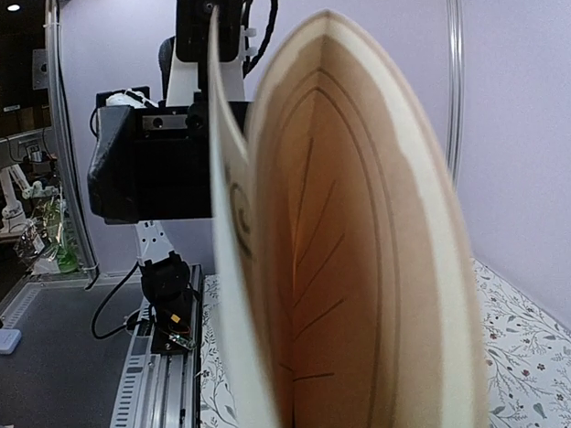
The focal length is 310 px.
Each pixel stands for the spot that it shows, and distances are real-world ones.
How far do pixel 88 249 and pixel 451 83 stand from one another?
1.080 meters

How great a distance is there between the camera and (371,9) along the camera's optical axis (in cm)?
63.7

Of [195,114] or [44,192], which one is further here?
[44,192]

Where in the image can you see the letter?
[360,268]

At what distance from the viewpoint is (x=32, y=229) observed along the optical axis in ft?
2.208

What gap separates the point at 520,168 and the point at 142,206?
76.0cm

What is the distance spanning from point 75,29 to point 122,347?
27.34 inches

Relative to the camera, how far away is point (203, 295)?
0.665 meters

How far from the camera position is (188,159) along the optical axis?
172 mm

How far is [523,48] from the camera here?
493mm

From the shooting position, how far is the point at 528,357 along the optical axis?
0.400 metres

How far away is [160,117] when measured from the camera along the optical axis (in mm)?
169

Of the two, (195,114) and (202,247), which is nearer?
(195,114)

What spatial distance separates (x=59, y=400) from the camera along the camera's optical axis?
1.176 ft

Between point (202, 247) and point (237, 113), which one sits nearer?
point (237, 113)

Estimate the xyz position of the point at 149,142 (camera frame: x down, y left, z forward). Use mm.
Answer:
(-41, 79, 166)

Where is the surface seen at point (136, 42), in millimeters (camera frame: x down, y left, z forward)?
(-379, 330, 566)

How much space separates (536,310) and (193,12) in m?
0.774
